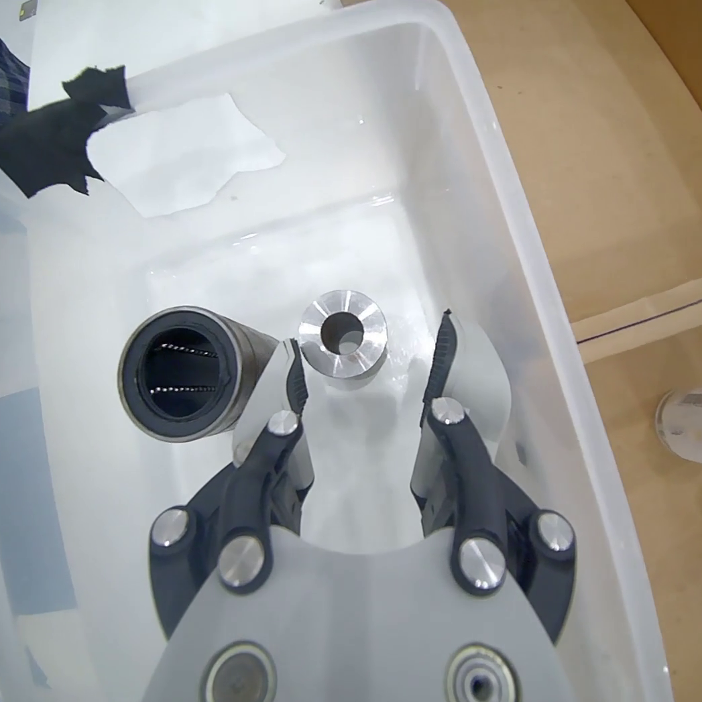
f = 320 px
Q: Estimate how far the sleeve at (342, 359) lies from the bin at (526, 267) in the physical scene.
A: Around 0.078 m.
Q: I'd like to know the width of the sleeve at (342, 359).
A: Around 0.038 m, I'd say.
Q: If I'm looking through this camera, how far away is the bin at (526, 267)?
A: Approximately 0.087 m.
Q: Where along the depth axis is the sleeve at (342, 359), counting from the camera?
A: The depth is 0.134 m.
